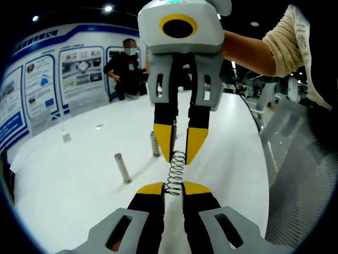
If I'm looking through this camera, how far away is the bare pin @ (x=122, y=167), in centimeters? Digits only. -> 15.4
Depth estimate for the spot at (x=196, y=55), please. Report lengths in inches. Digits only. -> 3.8
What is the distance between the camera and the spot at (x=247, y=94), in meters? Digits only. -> 4.133
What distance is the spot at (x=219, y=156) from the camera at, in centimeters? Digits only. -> 22.2
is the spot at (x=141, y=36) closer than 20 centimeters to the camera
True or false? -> True.
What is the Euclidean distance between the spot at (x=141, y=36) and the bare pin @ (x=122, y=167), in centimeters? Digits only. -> 16.9
